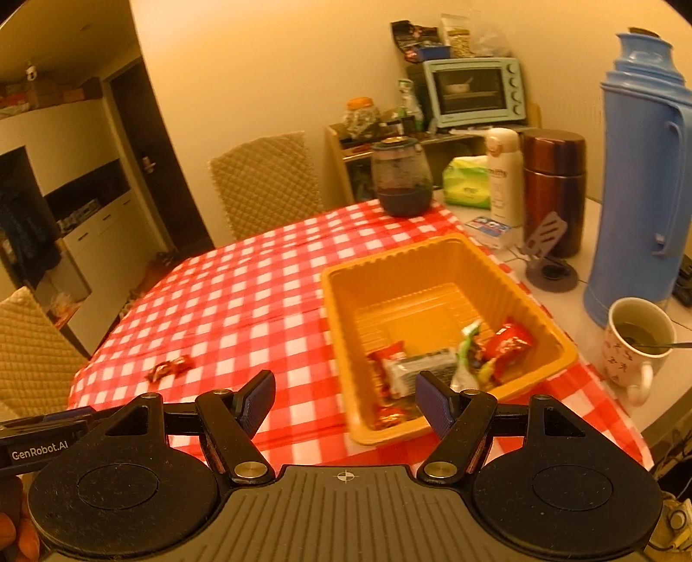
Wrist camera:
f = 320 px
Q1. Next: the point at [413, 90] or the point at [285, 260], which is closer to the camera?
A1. Closer: the point at [285, 260]

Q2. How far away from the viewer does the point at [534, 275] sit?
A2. Estimated at 42.5 cm.

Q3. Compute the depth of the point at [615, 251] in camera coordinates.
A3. About 27.2 cm.

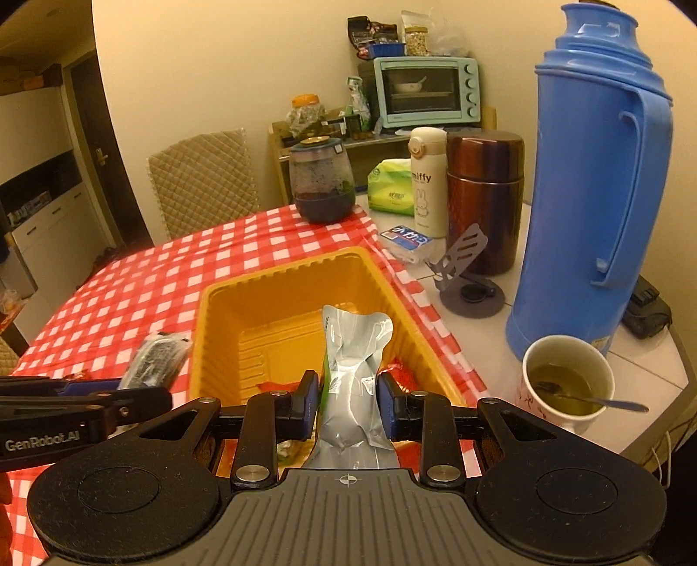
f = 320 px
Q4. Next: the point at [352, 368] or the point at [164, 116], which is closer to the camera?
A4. Closer: the point at [352, 368]

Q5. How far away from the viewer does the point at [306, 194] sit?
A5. Estimated at 60.6 cm.

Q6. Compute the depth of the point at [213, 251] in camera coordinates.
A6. About 61.5 cm.

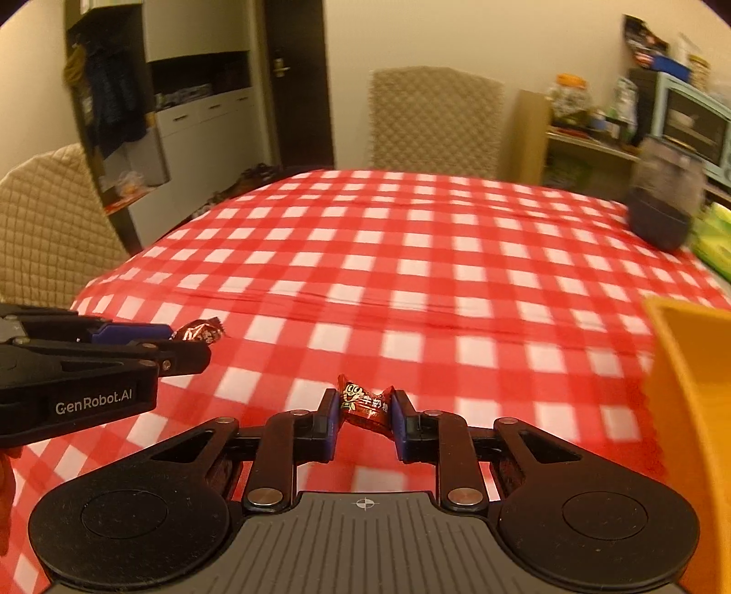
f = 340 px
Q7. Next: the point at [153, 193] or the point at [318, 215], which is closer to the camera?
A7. Closer: the point at [318, 215]

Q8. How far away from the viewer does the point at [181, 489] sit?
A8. Estimated at 5.4 cm.

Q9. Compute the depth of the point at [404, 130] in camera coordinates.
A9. About 99.2 cm.

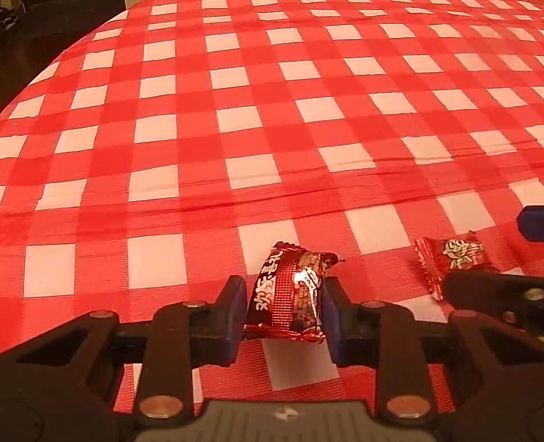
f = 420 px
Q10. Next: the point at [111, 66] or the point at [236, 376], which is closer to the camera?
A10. Closer: the point at [236, 376]

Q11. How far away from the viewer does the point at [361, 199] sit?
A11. Estimated at 22.4 cm.

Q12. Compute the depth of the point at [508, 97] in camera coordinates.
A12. About 29.8 cm.

